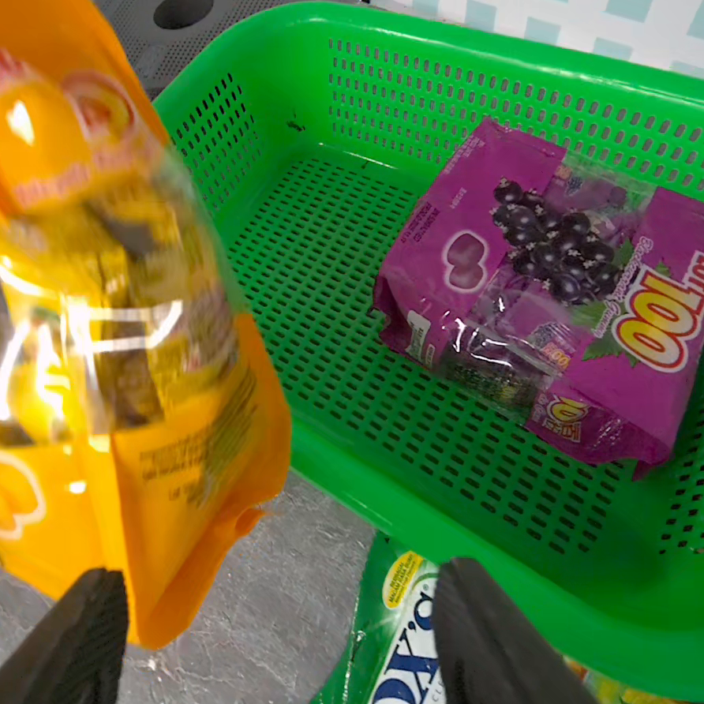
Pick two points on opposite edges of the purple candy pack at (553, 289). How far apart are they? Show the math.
Real size ≈ 13.9 cm
Edge pixels: (508, 406), (602, 166)
Size in the image = √((602 - 508)² + (406 - 166)²) = 258 px
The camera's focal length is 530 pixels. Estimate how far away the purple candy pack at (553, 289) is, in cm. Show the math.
Depth = focal length × real size / size in the image = 530 × 13.9 / 258 = 28.6 cm
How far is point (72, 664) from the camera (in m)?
0.07
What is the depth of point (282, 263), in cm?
39.2
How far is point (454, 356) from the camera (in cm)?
29.1
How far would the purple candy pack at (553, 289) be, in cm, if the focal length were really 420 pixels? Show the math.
Depth = focal length × real size / size in the image = 420 × 13.9 / 258 = 22.6 cm
